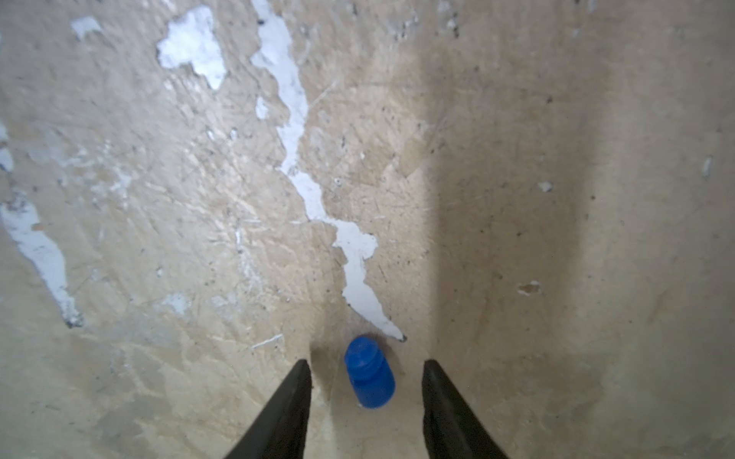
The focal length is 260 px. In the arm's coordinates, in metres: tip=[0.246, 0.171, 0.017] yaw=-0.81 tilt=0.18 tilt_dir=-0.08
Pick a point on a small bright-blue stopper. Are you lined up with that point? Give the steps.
Small bright-blue stopper: at (369, 373)
Going straight down, the gripper lands at: (367, 375)
Offset right in the image ~ 0.000 m
Offset up in the image ~ 0.003 m
Image right, in the arm's axes = (cos(yaw), sin(yaw)) = (cos(-0.81), sin(-0.81)) = (0.689, -0.724)
Image up, in the arm's axes = (-sin(yaw), cos(yaw)) = (0.724, 0.689)
Move = offset right * image right + offset up * image up = 0.000 * (0.689, -0.724) + 0.003 * (0.724, 0.689) = (0.002, 0.002) m
Goal = tip + move = (0.246, 0.171) + (0.002, 0.002) = (0.248, 0.173) m
Length of the move = sqrt(0.002**2 + 0.002**2) = 0.003 m
Lined up (within 0.02 m)? 0.003 < 0.02, so yes
